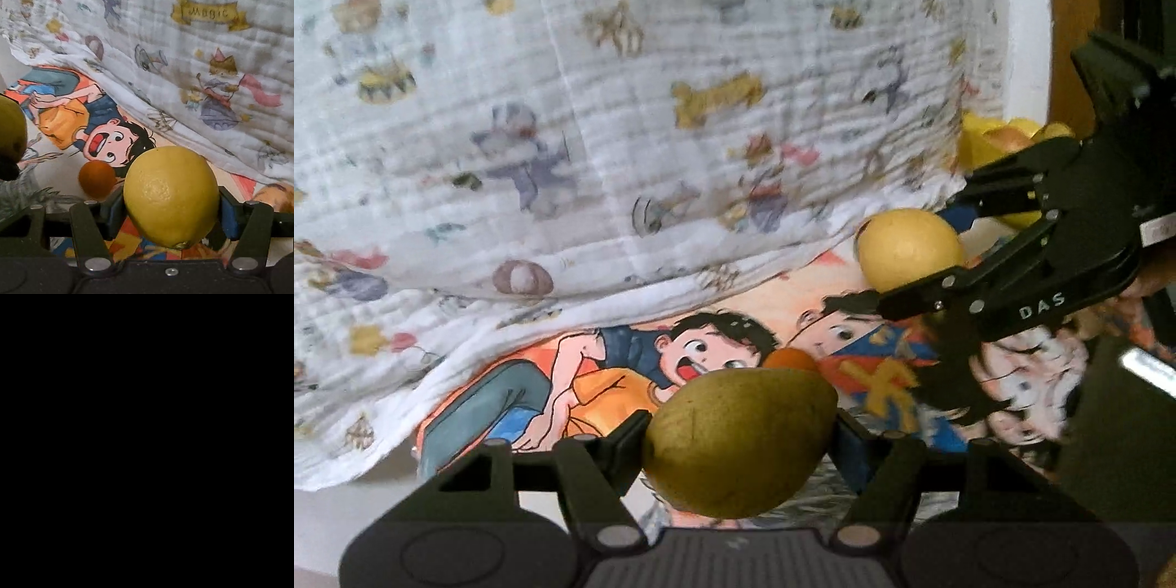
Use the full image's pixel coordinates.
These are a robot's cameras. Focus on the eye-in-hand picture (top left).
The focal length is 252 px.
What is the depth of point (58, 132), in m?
0.272
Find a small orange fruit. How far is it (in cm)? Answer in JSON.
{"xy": [97, 177], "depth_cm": 21.1}
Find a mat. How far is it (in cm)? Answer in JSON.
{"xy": [61, 114], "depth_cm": 28.9}
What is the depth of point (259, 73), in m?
0.203
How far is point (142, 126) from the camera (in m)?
0.295
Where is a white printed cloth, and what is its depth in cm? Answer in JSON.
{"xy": [237, 34], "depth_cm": 19.7}
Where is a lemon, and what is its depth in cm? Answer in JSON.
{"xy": [172, 197], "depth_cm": 11.0}
